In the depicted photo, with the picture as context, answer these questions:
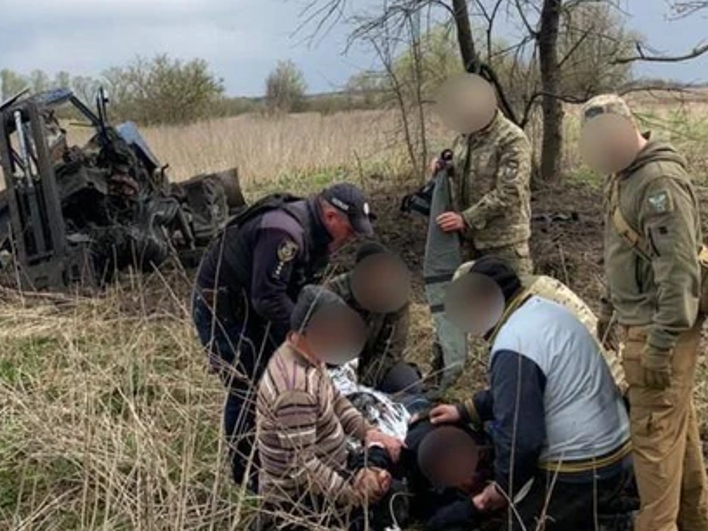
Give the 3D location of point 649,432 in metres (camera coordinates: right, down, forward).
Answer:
(0.93, 0.53, 2.95)

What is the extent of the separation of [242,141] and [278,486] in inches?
524

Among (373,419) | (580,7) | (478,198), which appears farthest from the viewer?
(580,7)

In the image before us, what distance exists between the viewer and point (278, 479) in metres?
3.09

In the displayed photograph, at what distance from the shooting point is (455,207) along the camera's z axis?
4848mm

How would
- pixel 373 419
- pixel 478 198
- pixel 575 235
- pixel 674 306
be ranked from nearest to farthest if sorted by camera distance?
1. pixel 674 306
2. pixel 373 419
3. pixel 478 198
4. pixel 575 235

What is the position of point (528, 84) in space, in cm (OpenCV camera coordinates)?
(189, -197, 1014)

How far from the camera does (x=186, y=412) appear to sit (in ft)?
10.8

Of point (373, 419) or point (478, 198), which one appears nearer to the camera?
point (373, 419)

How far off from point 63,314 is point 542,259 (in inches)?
143

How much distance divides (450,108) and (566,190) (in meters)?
5.86

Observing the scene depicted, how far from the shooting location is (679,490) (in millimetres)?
3026

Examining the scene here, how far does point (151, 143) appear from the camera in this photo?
1638 cm

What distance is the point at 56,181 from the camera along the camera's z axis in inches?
300

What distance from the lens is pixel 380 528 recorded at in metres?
3.29

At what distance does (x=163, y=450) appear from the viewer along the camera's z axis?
309 cm

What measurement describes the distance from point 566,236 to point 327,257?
4762 mm

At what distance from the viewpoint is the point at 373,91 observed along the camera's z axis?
1079 centimetres

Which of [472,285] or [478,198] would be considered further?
[478,198]

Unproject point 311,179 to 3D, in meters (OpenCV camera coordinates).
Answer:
(-0.65, -1.32, 14.27)

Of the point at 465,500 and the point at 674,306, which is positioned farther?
the point at 465,500

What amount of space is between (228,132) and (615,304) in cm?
1426

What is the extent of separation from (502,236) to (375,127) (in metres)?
6.99
